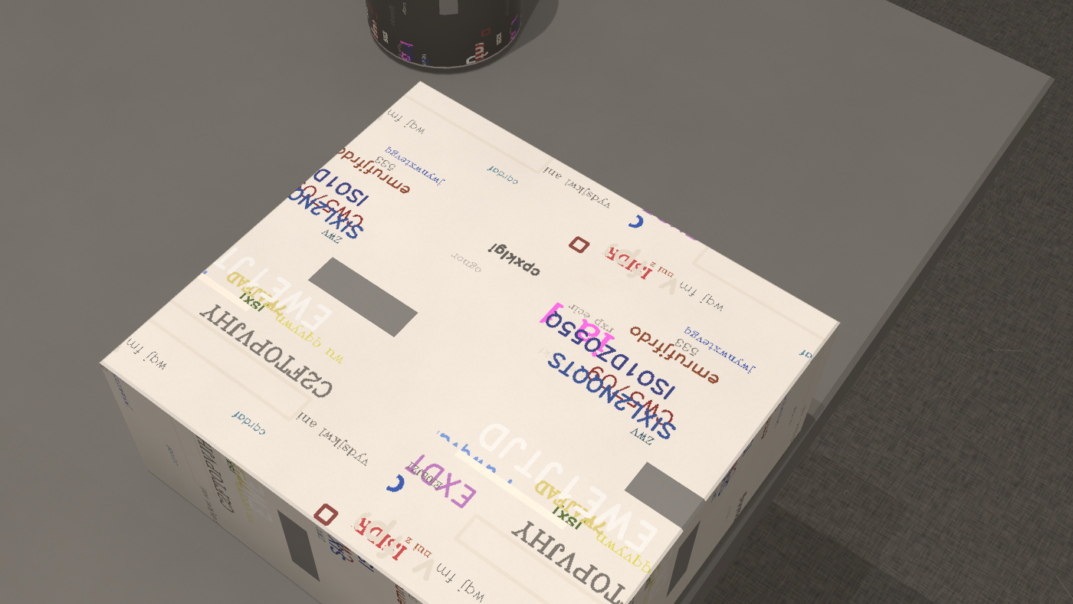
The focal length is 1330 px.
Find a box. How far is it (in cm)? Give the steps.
Location: (470, 379)
Edges: (221, 256), (718, 542)
Span in the image = √((718 - 221)² + (542 - 256)²) = 573 px
Actual span ≈ 17.8 cm
Distance = focal length · actual span / span in the image = 1330 · 17.8 / 573 = 41.3 cm
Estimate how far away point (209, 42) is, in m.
0.558
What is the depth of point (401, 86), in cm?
54.6
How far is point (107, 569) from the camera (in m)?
0.419
